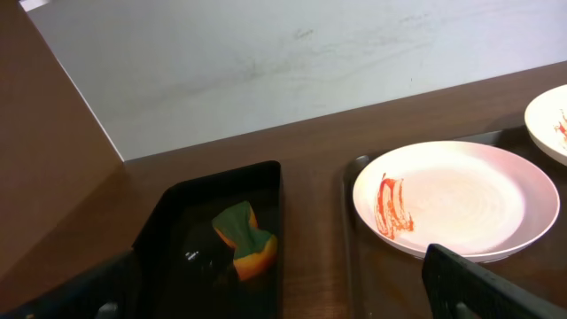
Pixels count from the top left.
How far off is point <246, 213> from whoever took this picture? The camera is 34.8 centimeters from point <246, 213>.
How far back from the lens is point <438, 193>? 32.7 centimeters.
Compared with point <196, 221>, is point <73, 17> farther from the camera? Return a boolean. true
